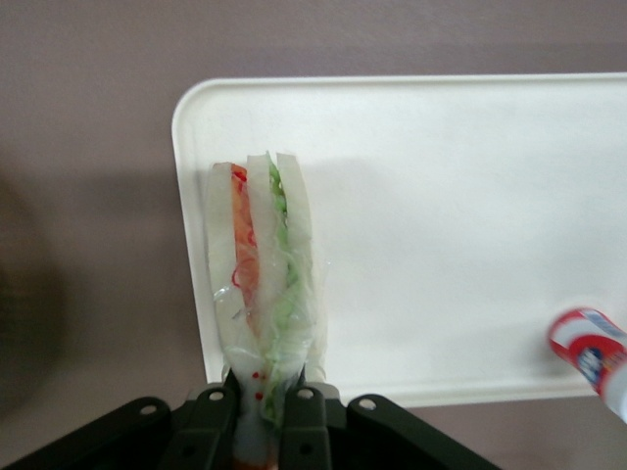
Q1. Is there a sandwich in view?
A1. Yep.

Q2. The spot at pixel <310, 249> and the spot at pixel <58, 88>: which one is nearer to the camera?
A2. The spot at pixel <310, 249>.

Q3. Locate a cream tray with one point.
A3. <459, 196>

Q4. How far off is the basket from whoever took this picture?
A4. No basket in view, so I can't say.

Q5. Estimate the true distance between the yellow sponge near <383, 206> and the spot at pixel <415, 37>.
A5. I can't see the yellow sponge here.

